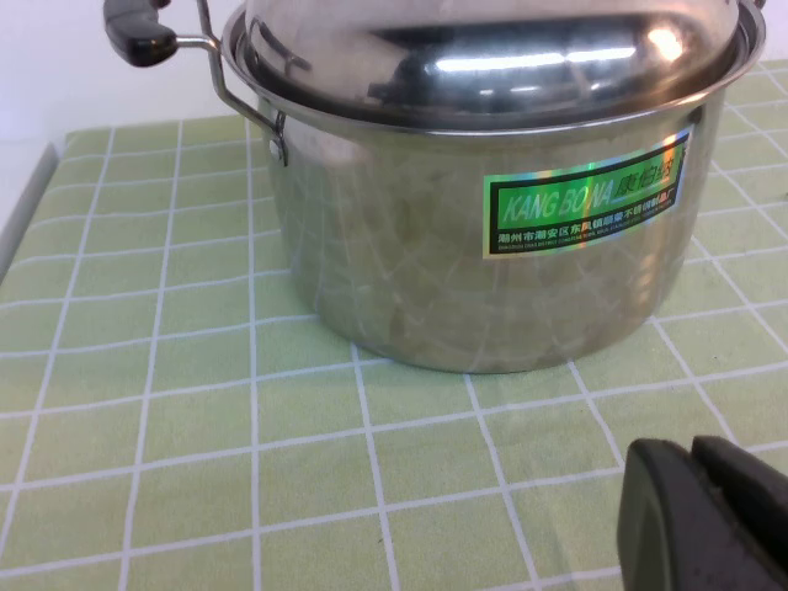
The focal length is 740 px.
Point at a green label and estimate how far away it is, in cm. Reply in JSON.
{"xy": [581, 192], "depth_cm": 26.3}
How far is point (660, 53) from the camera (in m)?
0.253
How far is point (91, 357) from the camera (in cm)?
36.0
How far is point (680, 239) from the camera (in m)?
0.315
